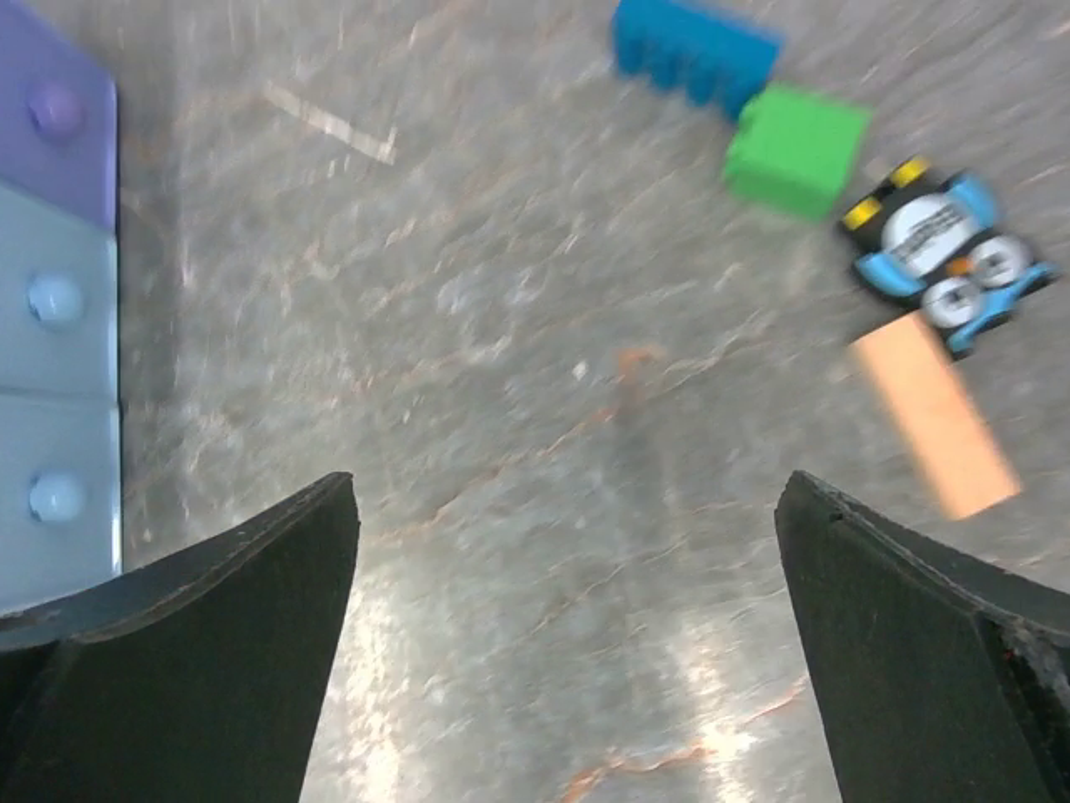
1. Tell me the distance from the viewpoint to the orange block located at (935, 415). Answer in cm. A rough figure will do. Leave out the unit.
27
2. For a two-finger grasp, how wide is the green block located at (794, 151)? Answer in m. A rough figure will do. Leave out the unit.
0.05
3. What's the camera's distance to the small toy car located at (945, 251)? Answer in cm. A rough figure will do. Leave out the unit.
28
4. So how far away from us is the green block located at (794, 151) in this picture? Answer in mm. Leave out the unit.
275
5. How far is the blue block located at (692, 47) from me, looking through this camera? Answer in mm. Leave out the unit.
275
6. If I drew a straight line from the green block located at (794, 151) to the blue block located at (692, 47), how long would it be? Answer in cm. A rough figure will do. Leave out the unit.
6
